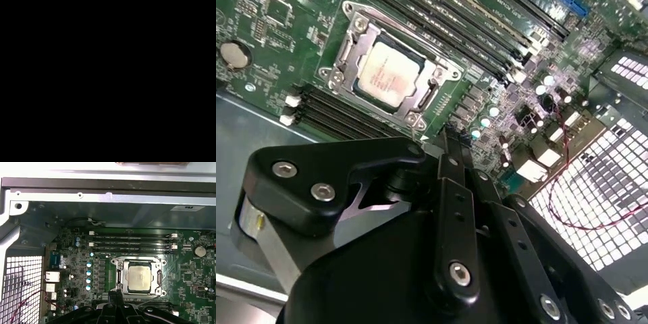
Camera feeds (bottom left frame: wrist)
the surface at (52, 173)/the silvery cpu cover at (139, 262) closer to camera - The silvery cpu cover at (139, 262)
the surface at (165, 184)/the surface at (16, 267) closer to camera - The surface at (165, 184)
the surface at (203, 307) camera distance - 24.3 cm
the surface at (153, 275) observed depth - 24.1 cm
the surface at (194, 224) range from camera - 21.3 cm
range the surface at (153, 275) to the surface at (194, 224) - 10.8 cm
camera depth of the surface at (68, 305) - 24.1 cm
